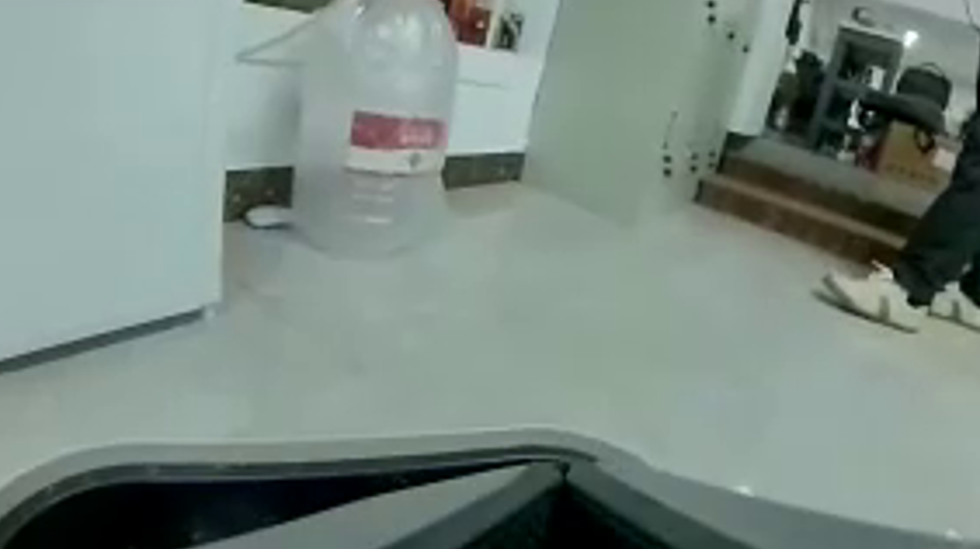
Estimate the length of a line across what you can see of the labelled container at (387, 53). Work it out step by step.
Real span ≈ 23.8 cm
Opposite edges: (304, 97), (449, 108)
Apparent span = √((449 − 304)² + (108 − 97)²) = 145 px
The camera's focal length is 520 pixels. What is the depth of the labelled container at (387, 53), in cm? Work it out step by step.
Distance from the camera = focal length × real span / apparent span = 520 × 23.8 / 145 = 85.4 cm
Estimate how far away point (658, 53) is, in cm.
139.5
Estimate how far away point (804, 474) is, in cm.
55.6
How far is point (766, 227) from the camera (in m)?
1.896
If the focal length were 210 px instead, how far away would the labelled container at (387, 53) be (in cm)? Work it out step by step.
Distance from the camera = focal length × real span / apparent span = 210 × 23.8 / 145 = 34.5 cm
